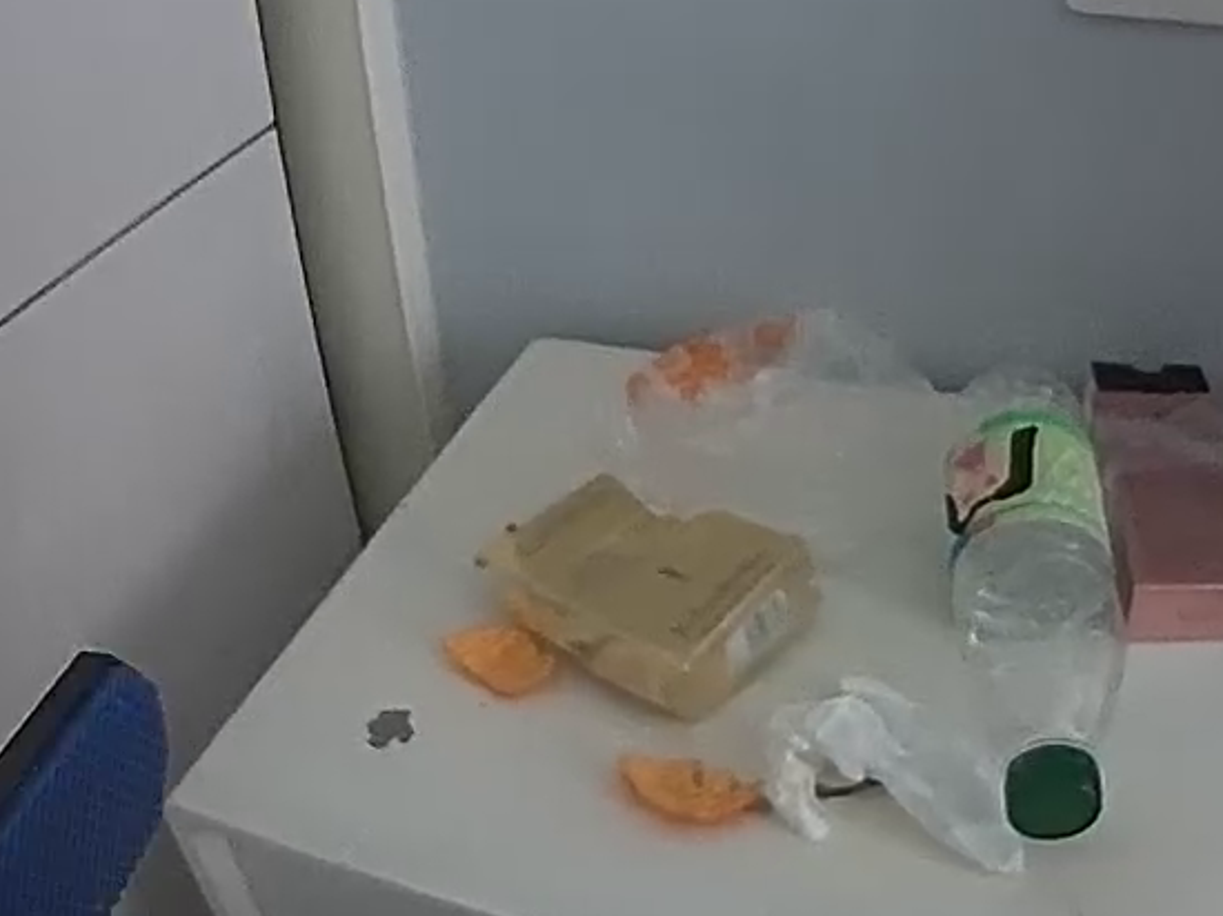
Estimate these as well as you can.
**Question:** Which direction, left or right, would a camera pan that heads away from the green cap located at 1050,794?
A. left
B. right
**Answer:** A.

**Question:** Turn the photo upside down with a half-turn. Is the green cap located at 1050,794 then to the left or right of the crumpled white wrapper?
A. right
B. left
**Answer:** B.

